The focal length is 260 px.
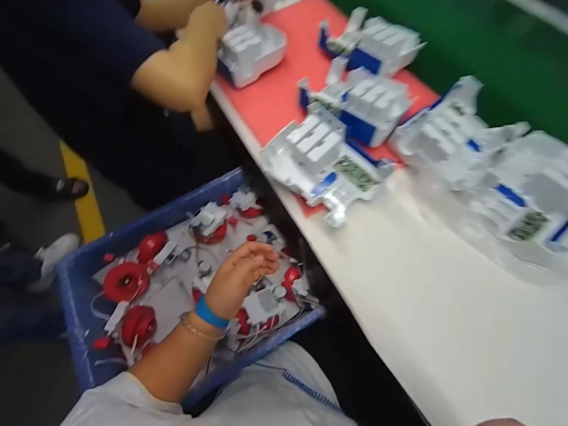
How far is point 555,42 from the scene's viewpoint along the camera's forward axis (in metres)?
0.704

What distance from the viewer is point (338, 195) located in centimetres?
42.3

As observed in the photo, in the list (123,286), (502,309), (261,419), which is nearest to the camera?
(261,419)

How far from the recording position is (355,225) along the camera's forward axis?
0.425 meters

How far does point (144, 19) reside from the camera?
0.601 m

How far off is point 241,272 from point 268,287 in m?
0.264

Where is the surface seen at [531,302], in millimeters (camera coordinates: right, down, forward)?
(343, 124, 355)

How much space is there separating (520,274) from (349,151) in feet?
1.013

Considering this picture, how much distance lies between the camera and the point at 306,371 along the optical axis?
1.629 feet

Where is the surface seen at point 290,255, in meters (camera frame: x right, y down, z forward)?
(0.014, 0.097, 0.591)

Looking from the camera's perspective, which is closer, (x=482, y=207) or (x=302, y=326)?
(x=482, y=207)

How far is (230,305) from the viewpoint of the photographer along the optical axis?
34.1 cm

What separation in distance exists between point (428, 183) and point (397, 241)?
0.349 feet

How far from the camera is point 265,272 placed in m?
0.404

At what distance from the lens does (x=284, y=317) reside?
57.9 centimetres

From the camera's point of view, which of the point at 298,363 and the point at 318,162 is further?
the point at 298,363

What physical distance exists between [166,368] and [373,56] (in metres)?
0.617

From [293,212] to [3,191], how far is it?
1.458 metres

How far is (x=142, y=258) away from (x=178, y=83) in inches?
16.44

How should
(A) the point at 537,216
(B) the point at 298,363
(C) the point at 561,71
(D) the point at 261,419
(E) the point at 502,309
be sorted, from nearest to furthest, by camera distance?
(D) the point at 261,419 → (E) the point at 502,309 → (A) the point at 537,216 → (B) the point at 298,363 → (C) the point at 561,71

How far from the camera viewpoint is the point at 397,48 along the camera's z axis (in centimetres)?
48.7

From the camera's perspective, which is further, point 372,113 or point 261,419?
point 372,113

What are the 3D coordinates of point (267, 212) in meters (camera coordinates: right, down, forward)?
(-0.044, -0.002, 0.678)
